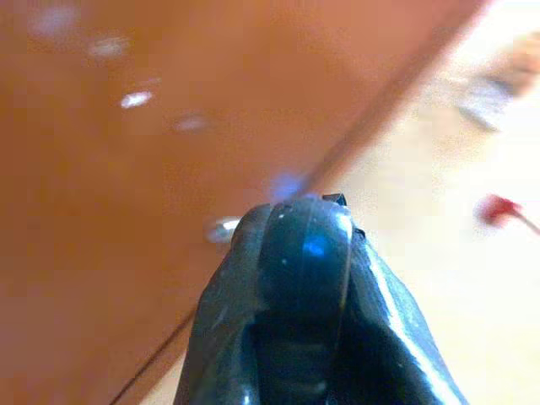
how far between the spot at pixel x=281, y=380 and the spot at pixel x=313, y=237
(in millimetres) No need to be exact. Leave out the unit. -> 27
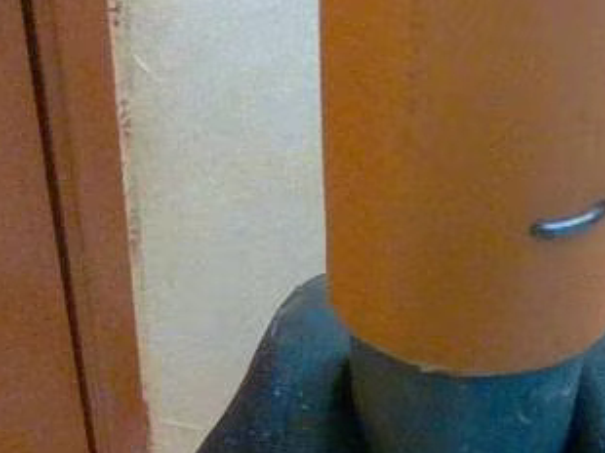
how far between the spot at pixel x=180, y=286 and the spot at pixel x=40, y=106
(in millimetres) No need to be exact. Leave out the unit. -> 163
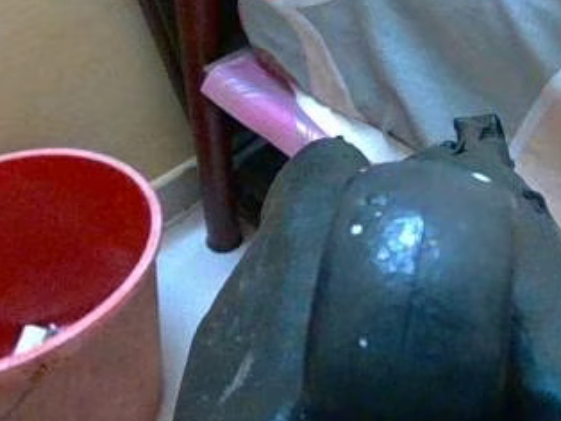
how far between the spot at pixel x=495, y=47 and the spot at pixel x=184, y=189
(in millimetres) No need to be exact. Leave out the unit. -> 611
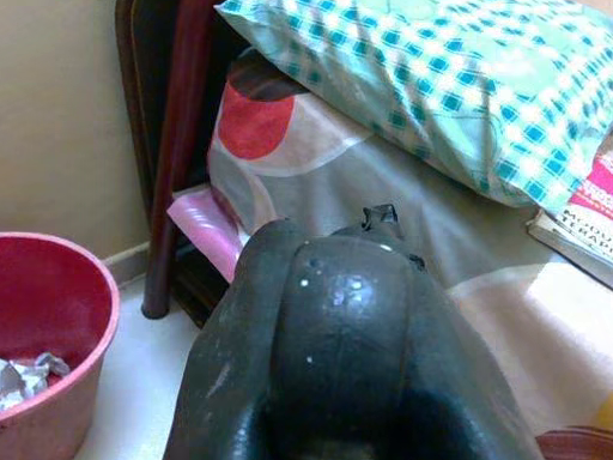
how far between the spot at pixel x=135, y=333 and the spot at pixel x=59, y=231
(in millimetres) No need to be exact. Leave out the unit. -> 231
